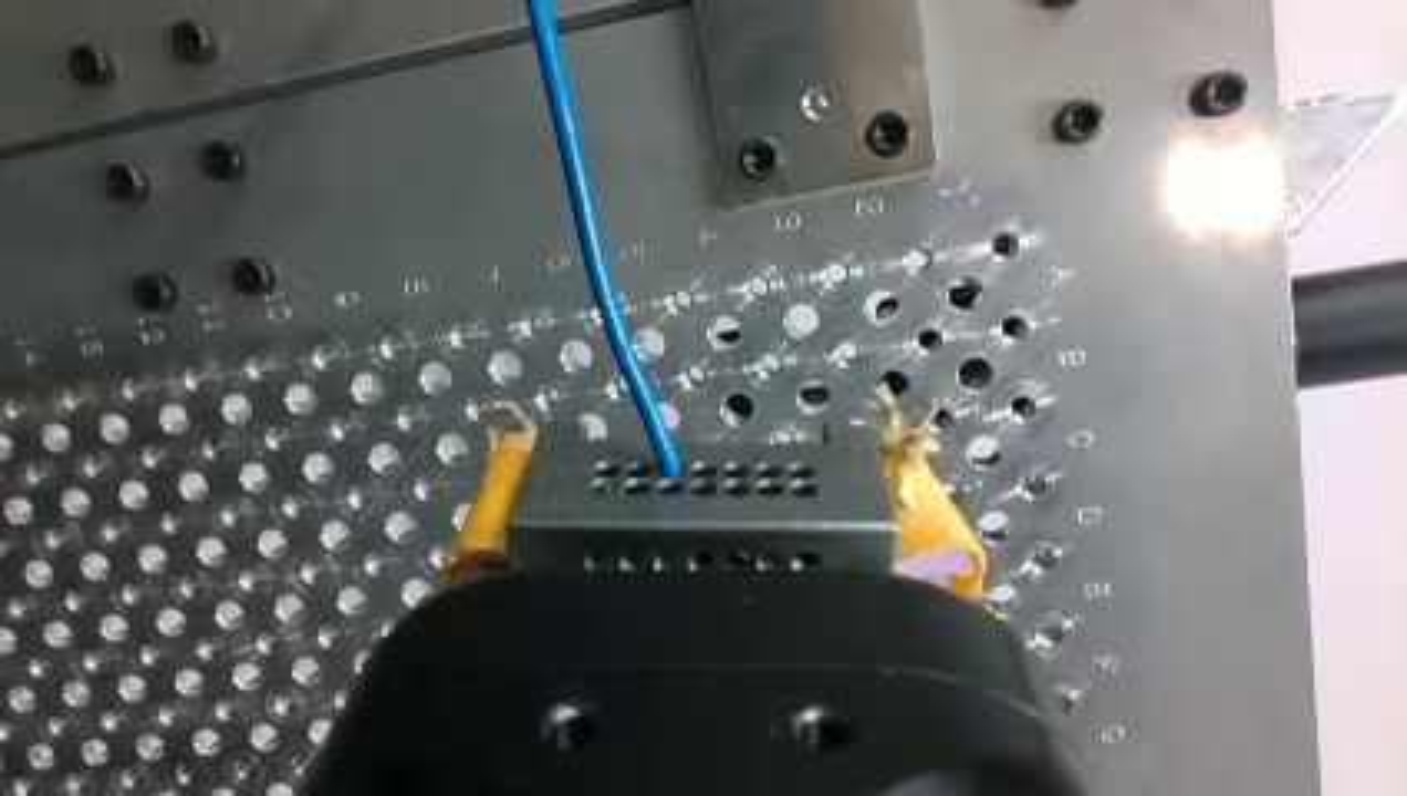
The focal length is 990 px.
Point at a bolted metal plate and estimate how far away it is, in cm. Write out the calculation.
Location: (808, 84)
Opposite edges: (709, 104), (924, 79)
Size in pixels = √((924 - 709)² + (104 - 79)²) = 216 px
Actual size ≈ 5.0 cm
Depth = focal length · actual size / size in pixels = 990 · 5.0 / 216 = 22.9 cm
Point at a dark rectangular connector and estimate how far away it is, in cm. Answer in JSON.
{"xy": [698, 512], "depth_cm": 10.6}
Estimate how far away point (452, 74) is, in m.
0.251
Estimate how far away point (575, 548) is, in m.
0.105
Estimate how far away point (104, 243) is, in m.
0.277
